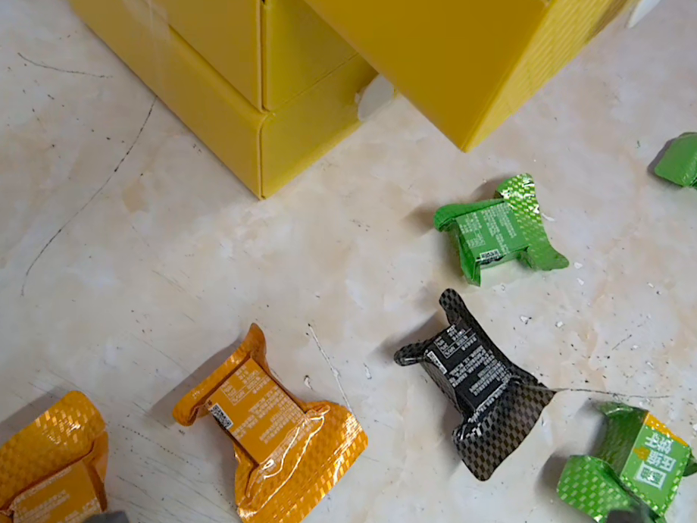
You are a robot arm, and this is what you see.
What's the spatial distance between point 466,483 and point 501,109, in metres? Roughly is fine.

0.19 metres

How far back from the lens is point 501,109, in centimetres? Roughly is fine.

16 centimetres

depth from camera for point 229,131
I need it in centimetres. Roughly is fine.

29 centimetres

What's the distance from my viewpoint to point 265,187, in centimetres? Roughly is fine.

31 centimetres

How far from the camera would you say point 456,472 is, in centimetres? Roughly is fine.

27 centimetres

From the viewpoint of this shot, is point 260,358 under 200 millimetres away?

Nope

